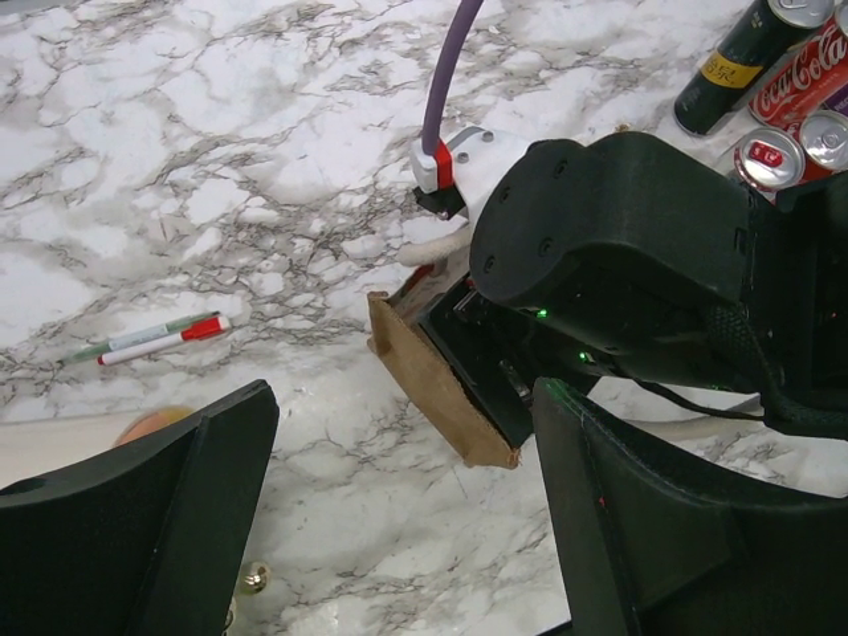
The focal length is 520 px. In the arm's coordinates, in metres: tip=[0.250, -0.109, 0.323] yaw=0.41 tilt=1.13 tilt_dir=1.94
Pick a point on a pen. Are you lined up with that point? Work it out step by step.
Pen: pixel (216, 325)
Spot straight below the gripper: (391, 436)
Gap right in the image ≈ -0.152 m
Gap up in the image ≈ 0.093 m
Image right, in the arm's axes = (cos(yaw), sin(yaw)) = (cos(0.41), sin(0.41)) = (0.917, 0.399)
Image up, in the arm's axes = (-sin(yaw), cos(yaw)) = (-0.399, 0.917)
Move = gap right * image right + gap up * image up = -0.152 * (0.917, 0.399) + 0.093 * (-0.399, 0.917) = (-0.176, 0.025) m
New position = tip + move = (0.250, -0.109) + (-0.176, 0.025) = (0.074, -0.084) m
Distance to move = sqrt((-0.176)^2 + 0.025^2) = 0.178 m
Lined up (within 0.02 m)? 0.178 >= 0.02, so no
